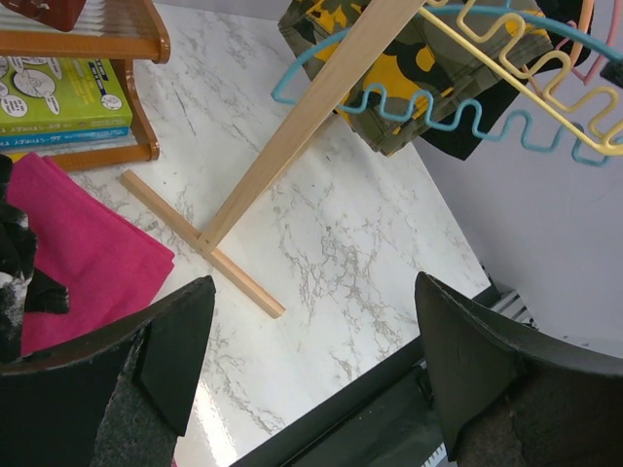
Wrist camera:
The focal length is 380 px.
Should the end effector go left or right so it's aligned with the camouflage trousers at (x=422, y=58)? To line up with the camouflage trousers, the gripper must shift right.
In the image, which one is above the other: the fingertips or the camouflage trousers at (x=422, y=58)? In the image, the camouflage trousers at (x=422, y=58) is above the fingertips.
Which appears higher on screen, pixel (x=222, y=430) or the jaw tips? The jaw tips are higher in the 2D image.
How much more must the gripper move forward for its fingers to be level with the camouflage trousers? In the gripper's forward direction, the gap from the tips to the camouflage trousers measures 37.2 cm.
